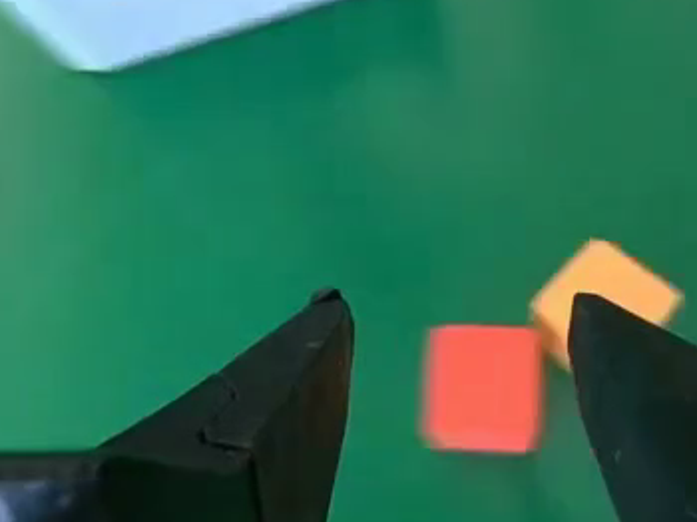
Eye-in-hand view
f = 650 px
1. Does the red cube near 480,419 appear somewhere other than left of the photo's centre?
yes
2. If the pale tan block near 600,271 were pushed straight away from the red cube near 480,419, which way would it move from the camera's view, left or right?
right
3. Which way does the pale tan block near 600,271 travel if it's shoved inward, toward the photo's middle, left or right?
left
